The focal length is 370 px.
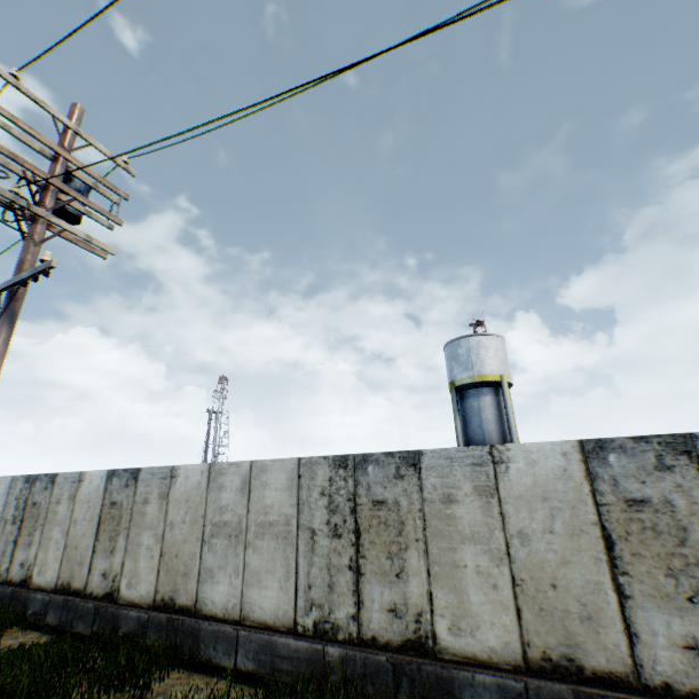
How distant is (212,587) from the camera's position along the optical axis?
733 centimetres

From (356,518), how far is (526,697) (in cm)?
316

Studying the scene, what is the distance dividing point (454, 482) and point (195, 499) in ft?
19.0

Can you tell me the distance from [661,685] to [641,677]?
0.19 m

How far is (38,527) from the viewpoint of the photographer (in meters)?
10.4

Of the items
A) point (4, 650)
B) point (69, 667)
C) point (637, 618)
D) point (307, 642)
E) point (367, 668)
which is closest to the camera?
point (637, 618)

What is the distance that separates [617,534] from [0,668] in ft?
34.4

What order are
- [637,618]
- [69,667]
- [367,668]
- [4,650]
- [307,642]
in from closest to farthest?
1. [637,618]
2. [367,668]
3. [307,642]
4. [69,667]
5. [4,650]

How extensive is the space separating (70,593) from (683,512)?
12.7 m

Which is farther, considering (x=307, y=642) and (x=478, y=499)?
(x=307, y=642)

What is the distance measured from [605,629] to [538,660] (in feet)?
3.15

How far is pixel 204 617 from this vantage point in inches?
283

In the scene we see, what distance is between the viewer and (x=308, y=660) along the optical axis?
19.9 feet

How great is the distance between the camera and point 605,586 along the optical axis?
4.80 metres

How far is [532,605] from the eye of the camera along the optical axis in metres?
5.06

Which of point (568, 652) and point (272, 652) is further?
point (272, 652)

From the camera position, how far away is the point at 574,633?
4.78 metres

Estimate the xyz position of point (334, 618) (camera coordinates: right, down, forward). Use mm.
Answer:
(-262, 4536, 6133)

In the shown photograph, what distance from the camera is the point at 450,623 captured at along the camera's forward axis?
5396 mm

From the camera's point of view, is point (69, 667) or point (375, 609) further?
point (69, 667)

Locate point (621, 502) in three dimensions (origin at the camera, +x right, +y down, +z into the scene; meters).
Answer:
(3.69, 2.09, 4.99)

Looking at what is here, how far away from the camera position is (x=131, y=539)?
870 cm

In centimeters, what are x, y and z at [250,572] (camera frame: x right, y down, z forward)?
(-193, 435, 707)
